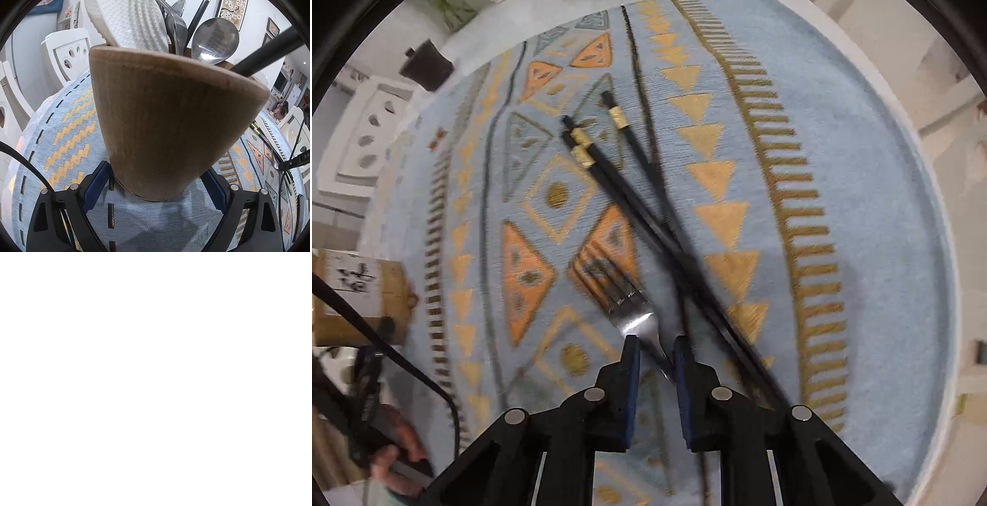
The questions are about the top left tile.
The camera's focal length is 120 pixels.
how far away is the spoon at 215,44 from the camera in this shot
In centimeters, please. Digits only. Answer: 6.1
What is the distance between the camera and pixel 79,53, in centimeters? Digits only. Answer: 37.1
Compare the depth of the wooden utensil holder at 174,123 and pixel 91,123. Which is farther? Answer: pixel 91,123
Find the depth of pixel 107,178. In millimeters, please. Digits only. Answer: 103
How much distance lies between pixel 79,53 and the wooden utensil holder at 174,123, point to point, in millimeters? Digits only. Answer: 586
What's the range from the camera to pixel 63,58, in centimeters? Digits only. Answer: 26.9
